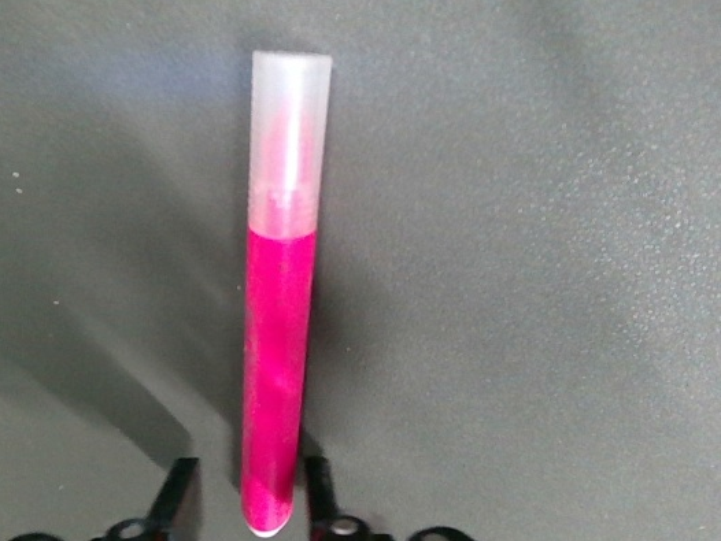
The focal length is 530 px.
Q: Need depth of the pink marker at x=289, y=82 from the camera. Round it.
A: 4 inches
